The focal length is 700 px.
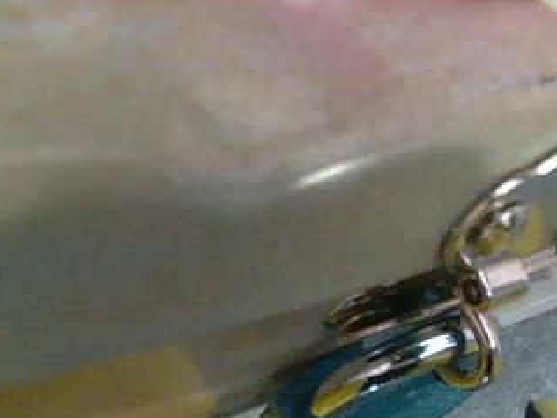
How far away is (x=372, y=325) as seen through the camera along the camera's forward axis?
7.2 centimetres

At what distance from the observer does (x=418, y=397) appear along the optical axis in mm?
84

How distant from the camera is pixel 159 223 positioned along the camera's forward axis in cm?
4.8

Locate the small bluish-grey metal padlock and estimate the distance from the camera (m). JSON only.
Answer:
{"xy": [362, 404], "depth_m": 0.079}

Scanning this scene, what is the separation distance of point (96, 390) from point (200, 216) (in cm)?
2.5

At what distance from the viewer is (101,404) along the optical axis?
0.07 metres

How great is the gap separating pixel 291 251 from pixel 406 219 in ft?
0.03

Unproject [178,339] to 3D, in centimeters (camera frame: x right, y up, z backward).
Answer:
(-0.8, -1.1, -6.0)

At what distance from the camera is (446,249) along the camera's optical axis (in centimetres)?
6.4

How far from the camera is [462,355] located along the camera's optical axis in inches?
2.86

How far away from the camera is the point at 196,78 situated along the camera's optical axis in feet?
0.15

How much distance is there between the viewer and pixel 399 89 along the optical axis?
0.165ft

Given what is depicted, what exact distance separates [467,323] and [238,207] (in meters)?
0.03

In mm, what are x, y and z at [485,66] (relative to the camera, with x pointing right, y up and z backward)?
(16, 11, -53)
